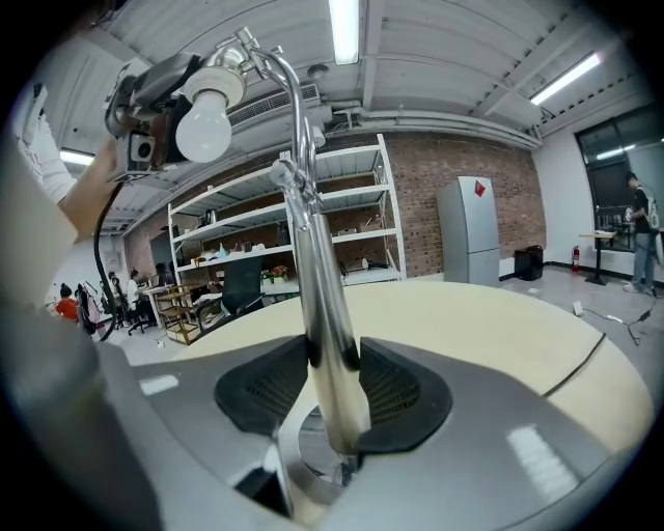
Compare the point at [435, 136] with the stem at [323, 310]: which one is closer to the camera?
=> stem at [323, 310]
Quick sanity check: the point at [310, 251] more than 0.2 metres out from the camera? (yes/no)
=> no
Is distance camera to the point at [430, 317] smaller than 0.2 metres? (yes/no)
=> no
